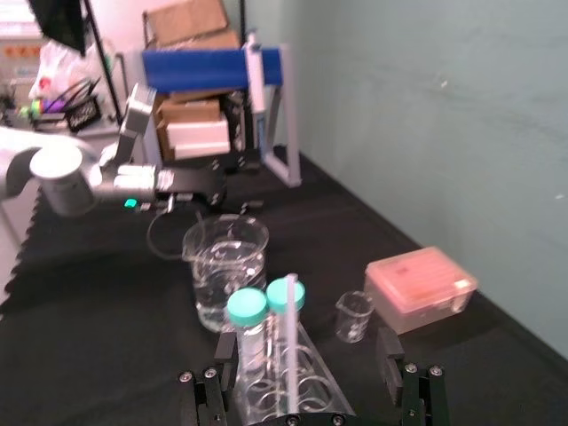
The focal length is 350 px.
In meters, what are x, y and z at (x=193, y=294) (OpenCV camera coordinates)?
(-0.132, 0.105, 0.487)

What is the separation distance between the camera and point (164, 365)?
0.392 metres

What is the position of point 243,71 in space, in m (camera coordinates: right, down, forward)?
(-0.083, -0.278, 0.658)

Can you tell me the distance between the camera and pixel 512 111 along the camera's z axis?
682 millimetres

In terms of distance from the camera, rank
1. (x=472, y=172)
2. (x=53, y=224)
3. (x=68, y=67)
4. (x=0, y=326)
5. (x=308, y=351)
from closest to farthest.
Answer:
(x=308, y=351)
(x=0, y=326)
(x=53, y=224)
(x=472, y=172)
(x=68, y=67)

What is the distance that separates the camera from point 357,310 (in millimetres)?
435

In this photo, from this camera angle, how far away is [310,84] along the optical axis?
4.508 ft

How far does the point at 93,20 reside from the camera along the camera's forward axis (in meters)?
1.119

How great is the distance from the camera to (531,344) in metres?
0.427

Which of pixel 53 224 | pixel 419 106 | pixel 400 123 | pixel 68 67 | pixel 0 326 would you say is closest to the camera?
pixel 0 326

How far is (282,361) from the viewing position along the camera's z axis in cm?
34.1

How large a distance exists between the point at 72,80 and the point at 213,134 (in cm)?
69.8

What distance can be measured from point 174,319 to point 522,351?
0.431 metres

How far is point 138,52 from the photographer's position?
564 mm

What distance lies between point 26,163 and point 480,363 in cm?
62.5

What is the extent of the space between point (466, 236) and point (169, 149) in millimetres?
1550

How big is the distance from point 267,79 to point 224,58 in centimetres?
9.1

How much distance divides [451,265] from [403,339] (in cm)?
12.2

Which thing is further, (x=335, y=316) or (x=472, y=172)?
(x=472, y=172)

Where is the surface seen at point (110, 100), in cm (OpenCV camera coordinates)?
(-69.9, -46.6, 136.9)

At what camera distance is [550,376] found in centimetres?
39.1

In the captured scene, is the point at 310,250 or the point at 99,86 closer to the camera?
the point at 310,250

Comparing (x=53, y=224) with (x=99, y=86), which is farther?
(x=99, y=86)
